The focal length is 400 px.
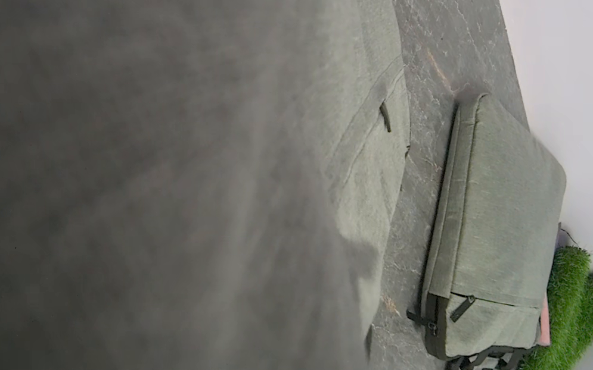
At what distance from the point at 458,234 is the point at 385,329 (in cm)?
13.4

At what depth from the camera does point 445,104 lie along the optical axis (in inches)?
19.54

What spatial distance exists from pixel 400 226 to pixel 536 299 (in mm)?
279

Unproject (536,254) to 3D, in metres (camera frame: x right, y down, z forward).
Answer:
(0.337, 0.089, 0.587)

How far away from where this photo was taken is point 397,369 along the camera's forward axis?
0.494 m

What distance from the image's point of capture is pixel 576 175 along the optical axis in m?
0.729

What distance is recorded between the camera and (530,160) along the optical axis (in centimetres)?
56.2

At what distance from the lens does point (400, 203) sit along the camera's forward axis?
45.5 centimetres

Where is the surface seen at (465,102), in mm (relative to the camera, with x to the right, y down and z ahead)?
(211, -99, 503)

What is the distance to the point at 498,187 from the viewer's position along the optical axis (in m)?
0.502

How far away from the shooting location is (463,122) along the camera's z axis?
0.494 m

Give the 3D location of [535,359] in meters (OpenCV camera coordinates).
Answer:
(0.417, 0.283, 0.743)

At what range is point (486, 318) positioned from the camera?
496 millimetres

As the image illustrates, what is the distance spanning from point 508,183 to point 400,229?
0.546 ft

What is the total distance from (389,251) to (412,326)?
0.363ft

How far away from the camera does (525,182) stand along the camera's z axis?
0.552m
